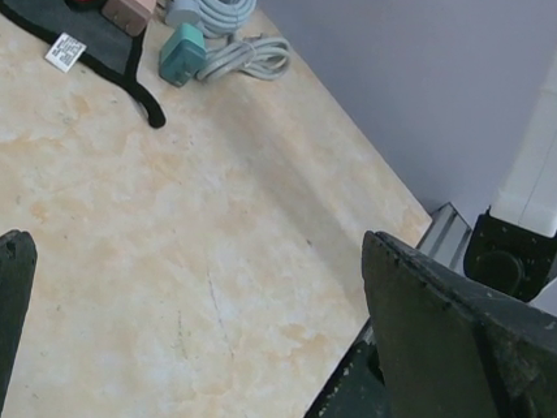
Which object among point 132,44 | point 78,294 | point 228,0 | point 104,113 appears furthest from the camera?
point 228,0

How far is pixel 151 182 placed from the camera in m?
0.417

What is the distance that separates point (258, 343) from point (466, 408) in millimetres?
318

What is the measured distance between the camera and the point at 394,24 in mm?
786

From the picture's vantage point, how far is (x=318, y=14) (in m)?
0.821

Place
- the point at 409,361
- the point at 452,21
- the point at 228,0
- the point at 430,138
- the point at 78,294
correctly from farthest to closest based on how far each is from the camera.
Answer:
the point at 430,138
the point at 452,21
the point at 228,0
the point at 78,294
the point at 409,361

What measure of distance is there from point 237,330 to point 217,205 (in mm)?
109

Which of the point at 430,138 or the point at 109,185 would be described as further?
the point at 430,138

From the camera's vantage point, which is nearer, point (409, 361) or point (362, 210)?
point (409, 361)

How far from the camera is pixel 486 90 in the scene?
0.771m

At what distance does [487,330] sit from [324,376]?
0.364 metres

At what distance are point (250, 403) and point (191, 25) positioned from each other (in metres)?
0.335

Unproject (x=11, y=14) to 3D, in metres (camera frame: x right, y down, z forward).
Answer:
(-0.204, -0.148, 0.397)

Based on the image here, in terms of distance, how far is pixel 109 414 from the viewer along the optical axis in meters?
0.295

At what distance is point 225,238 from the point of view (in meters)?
0.445

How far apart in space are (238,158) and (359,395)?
0.224m

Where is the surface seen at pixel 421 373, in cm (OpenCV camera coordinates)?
(2.7, 3.2, 11.7)

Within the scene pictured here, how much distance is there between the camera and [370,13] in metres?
0.793

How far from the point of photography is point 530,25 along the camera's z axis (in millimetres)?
726

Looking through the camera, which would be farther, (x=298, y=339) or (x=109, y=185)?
(x=298, y=339)

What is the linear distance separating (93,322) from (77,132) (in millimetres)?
146

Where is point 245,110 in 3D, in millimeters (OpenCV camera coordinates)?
(-36, -102, 578)

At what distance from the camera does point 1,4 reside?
39.4cm
